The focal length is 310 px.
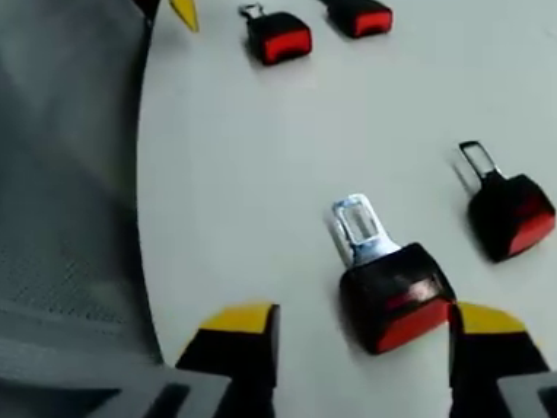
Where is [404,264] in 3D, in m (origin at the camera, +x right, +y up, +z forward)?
(0.060, -0.028, 0.139)

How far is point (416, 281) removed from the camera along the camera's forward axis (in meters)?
0.132

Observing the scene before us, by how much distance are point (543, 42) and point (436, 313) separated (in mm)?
428

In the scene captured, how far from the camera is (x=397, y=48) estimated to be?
0.861 feet

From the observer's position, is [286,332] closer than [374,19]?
Yes

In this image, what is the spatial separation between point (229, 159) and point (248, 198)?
0.037 meters

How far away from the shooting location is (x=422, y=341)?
14.1cm

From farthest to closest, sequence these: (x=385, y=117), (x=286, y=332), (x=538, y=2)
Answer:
1. (x=538, y=2)
2. (x=385, y=117)
3. (x=286, y=332)

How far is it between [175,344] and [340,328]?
3.64 inches

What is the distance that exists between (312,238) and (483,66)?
25.6 centimetres

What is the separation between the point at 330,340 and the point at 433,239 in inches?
3.35

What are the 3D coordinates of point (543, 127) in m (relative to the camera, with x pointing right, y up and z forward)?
(0.235, 0.069, 0.194)

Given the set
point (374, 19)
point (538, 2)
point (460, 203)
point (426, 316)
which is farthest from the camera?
point (538, 2)

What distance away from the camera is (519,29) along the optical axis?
28.1 cm

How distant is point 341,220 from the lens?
0.177 m

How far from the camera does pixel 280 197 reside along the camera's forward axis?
0.639ft

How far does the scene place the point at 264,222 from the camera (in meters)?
0.188

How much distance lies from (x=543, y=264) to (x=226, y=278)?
200 mm

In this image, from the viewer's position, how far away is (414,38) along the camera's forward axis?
0.271m

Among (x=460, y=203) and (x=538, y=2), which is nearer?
(x=460, y=203)

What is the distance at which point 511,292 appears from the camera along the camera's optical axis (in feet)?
0.465

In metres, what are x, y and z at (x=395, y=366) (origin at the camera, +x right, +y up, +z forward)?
(0.055, -0.084, 0.137)

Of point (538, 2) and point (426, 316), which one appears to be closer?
point (426, 316)
